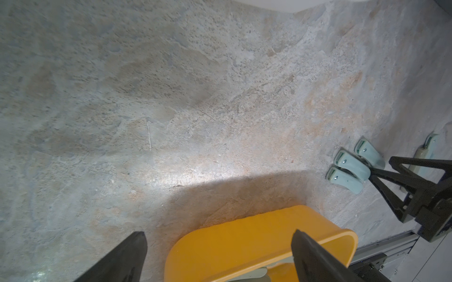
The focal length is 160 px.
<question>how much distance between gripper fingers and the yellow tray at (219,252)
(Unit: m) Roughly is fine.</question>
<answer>0.07</answer>
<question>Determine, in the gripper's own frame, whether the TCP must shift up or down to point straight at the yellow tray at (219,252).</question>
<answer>down</answer>
